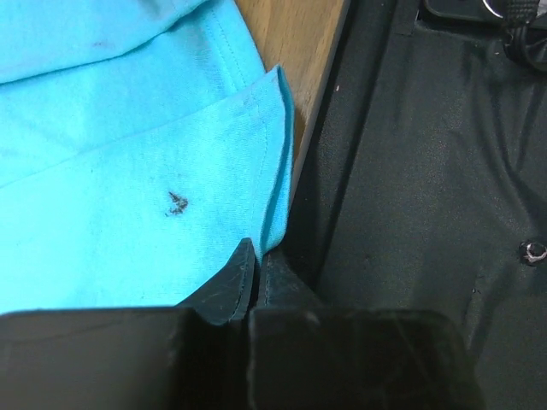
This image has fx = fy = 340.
1. Need depth of the black rail near (410, 171) from the camera.
About 140 mm from the camera.
2. the depth at the surface at (501, 376)?
128 mm or so.
3. Checking: how far is the surface at (138, 84) from my camera right now?
Estimated at 172 mm.
4. How far is the surface at (491, 172) from me, looking through this camera?
133 mm from the camera.
5. Depth of the surface at (234, 134) from the viewer?
It's 156 mm away.
6. Any idea how far the surface at (234, 134) is from the black rail near (410, 171)?
Around 80 mm, point to point.
7. What's the additional depth of the surface at (231, 43) compared with the surface at (456, 108)?
Close to 23 mm.
